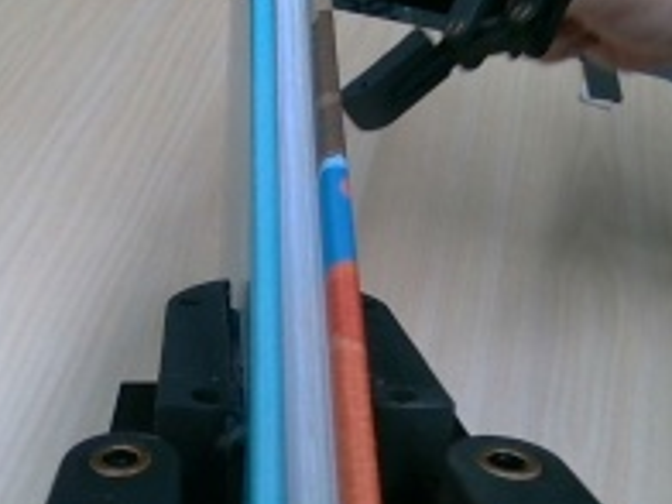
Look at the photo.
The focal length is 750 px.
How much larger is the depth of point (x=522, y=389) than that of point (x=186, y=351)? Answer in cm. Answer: 28.2 cm.
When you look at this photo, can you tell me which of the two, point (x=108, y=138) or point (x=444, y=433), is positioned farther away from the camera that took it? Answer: Point (x=108, y=138), by depth.
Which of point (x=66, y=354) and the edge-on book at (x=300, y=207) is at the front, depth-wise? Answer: The edge-on book at (x=300, y=207), I think.
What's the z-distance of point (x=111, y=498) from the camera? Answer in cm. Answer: Approximately 6.4 cm.
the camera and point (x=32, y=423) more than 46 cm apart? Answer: No
